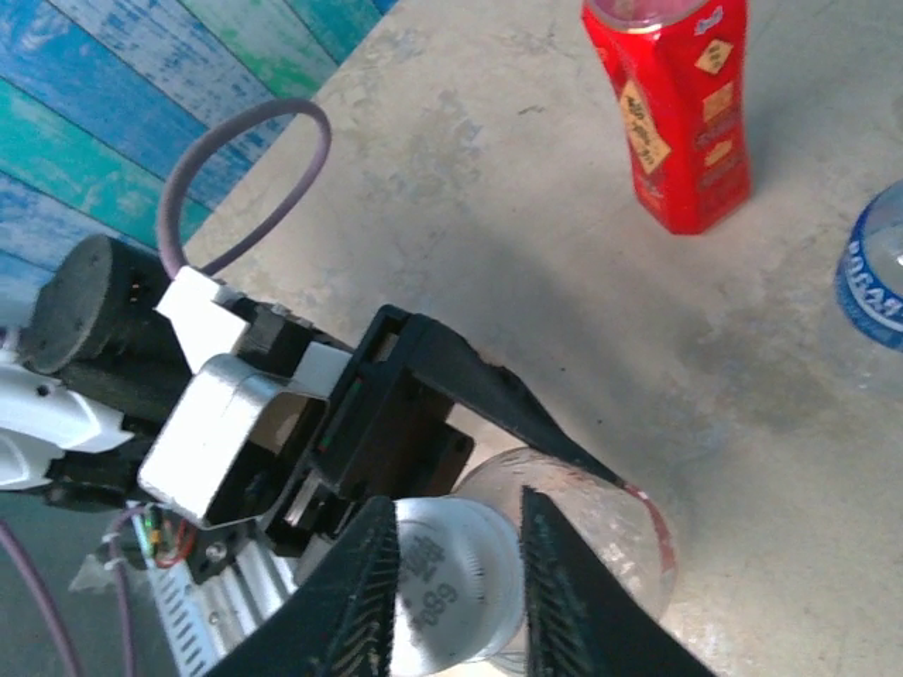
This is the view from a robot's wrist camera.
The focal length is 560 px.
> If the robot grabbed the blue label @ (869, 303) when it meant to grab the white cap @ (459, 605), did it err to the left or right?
right
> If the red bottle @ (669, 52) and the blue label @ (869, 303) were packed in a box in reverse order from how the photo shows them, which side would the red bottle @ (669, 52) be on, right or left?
right
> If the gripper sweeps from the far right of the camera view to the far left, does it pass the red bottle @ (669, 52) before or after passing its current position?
before
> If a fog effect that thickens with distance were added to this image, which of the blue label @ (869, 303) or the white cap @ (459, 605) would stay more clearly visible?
the white cap
